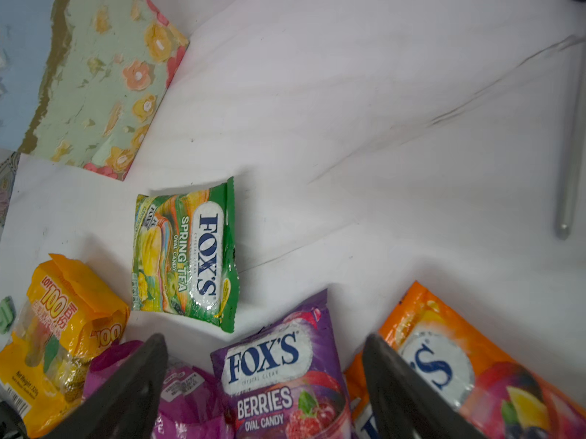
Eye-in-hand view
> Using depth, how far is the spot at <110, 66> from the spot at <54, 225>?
The distance is about 31.6 centimeters.
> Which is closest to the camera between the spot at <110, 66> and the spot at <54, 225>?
Looks like the spot at <110, 66>.
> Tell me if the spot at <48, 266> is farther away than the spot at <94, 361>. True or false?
true
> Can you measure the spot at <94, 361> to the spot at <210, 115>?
Approximately 28.0 centimeters.
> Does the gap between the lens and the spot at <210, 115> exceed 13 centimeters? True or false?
true
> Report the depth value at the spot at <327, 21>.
I'd estimate 24.7 centimeters.
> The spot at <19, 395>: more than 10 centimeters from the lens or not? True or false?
true
